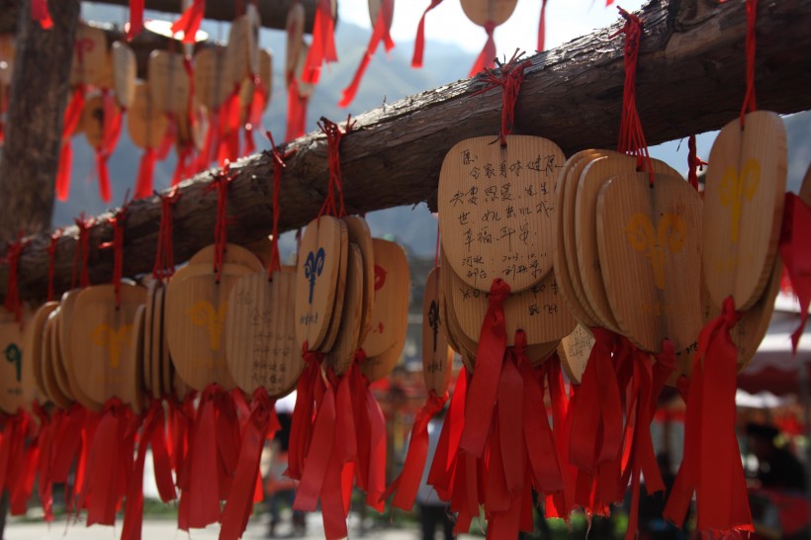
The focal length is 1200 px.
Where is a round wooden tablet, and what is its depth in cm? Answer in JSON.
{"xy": [744, 208], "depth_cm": 72.7}
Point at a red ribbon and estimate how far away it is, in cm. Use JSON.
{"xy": [712, 435], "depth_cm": 74.2}
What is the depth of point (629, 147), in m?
0.832
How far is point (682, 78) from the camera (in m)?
0.822
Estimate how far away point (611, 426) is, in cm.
79.4
